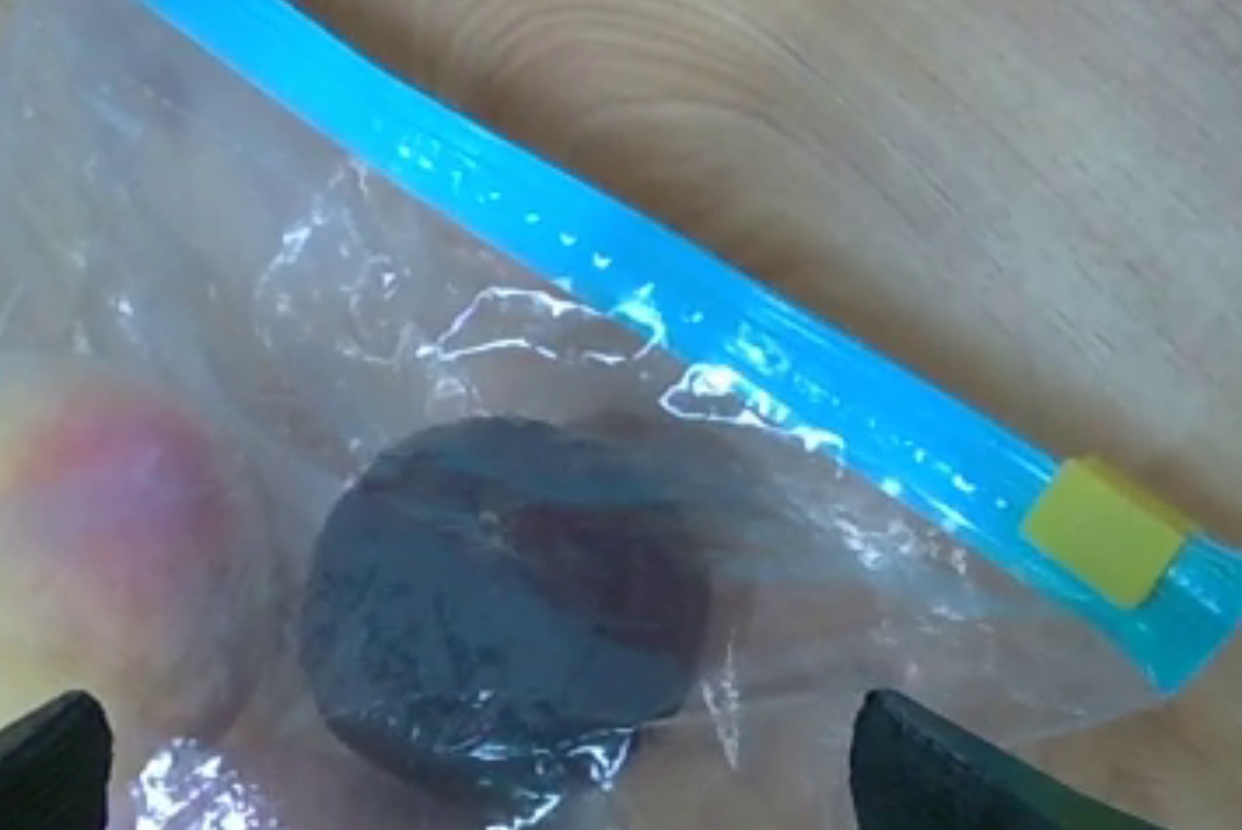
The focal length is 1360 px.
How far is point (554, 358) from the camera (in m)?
0.199
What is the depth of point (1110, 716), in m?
0.157
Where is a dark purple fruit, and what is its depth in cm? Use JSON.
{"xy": [512, 579], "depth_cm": 18.7}
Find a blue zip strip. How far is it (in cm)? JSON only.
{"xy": [914, 439], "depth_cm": 16.4}
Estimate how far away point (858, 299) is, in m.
0.170
